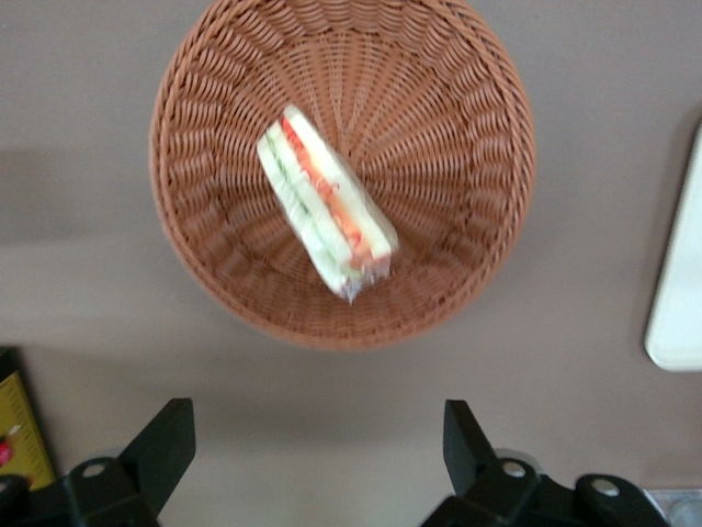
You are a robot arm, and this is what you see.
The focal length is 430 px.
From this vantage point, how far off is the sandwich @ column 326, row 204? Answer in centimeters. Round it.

29 centimeters

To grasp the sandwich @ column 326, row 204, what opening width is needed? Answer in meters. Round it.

0.06 meters

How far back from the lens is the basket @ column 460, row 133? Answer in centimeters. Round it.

36 centimeters

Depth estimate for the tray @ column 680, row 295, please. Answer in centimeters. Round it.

42 centimeters

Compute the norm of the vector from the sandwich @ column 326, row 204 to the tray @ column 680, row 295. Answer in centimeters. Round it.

37 centimeters

